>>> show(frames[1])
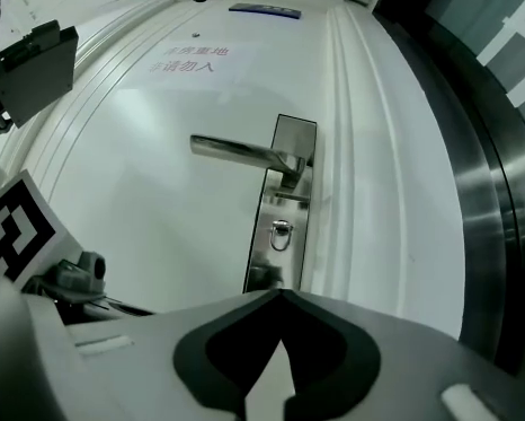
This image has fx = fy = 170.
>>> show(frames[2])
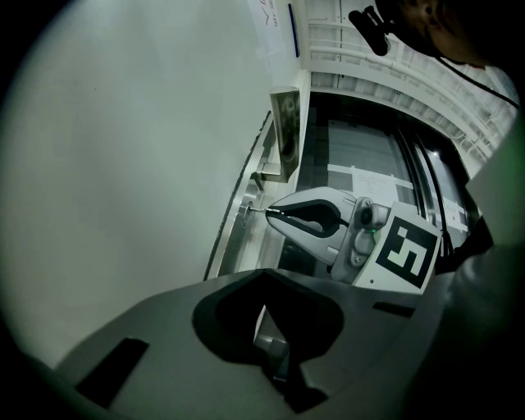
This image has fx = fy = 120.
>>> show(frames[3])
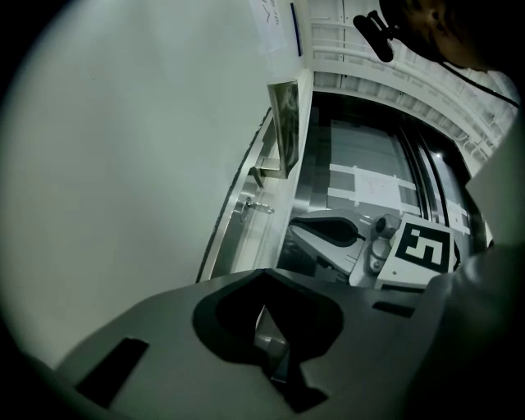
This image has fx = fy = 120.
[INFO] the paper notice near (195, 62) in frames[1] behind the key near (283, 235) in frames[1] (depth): 0.109 meters
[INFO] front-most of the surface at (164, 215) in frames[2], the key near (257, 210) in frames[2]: the surface at (164, 215) in frames[2]
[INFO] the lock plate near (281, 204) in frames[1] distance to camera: 0.220 meters
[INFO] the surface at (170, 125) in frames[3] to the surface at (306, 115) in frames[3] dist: 0.532 meters
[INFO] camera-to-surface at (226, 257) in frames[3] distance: 0.154 meters
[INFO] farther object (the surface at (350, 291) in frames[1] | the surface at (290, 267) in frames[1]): the surface at (290, 267) in frames[1]
